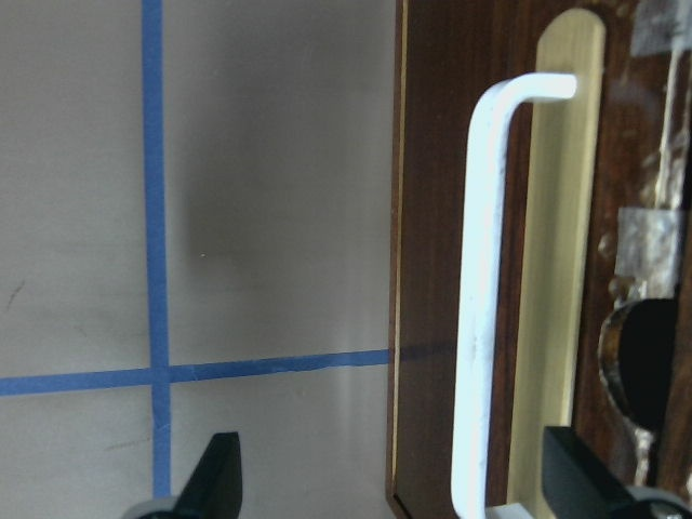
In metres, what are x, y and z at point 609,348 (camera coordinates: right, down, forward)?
(0.080, 0.027, 0.153)

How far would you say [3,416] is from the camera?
26.7 centimetres

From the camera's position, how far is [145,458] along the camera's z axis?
0.965 ft

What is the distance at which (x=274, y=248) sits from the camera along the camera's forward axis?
0.979 ft

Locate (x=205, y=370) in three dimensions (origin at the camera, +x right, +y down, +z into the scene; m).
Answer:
(-0.085, 0.064, 0.297)

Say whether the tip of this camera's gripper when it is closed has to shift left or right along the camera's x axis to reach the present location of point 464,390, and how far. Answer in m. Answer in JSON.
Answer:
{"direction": "right", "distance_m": 0.028}

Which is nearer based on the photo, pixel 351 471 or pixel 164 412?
pixel 164 412

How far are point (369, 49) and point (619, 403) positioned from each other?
234mm

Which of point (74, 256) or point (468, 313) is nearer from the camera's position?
point (468, 313)

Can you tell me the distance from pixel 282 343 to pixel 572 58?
0.22m

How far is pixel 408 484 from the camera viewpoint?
0.32 metres

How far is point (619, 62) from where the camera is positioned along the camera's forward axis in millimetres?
146

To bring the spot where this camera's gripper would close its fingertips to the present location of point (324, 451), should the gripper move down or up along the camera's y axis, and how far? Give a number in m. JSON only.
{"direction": "down", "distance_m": 0.068}

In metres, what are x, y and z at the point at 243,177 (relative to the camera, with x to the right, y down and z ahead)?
(-0.060, -0.048, 0.286)

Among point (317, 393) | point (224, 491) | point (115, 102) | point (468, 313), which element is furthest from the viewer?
point (317, 393)

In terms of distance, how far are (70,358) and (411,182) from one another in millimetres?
213

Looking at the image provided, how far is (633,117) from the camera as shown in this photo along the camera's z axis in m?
0.14

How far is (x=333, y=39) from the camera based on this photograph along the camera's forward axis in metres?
0.29

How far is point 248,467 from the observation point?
0.32 m

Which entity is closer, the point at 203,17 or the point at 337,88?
the point at 203,17

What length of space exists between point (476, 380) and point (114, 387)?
0.688ft

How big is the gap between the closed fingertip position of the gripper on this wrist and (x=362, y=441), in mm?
190

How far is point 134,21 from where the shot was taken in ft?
0.84

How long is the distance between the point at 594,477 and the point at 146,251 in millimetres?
239

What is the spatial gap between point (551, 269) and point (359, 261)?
0.16 m

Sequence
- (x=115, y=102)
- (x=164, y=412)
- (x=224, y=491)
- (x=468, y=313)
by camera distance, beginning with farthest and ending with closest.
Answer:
(x=164, y=412) > (x=115, y=102) > (x=468, y=313) > (x=224, y=491)

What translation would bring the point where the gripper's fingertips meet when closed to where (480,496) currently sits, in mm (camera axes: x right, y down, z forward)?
(34, 26, 17)
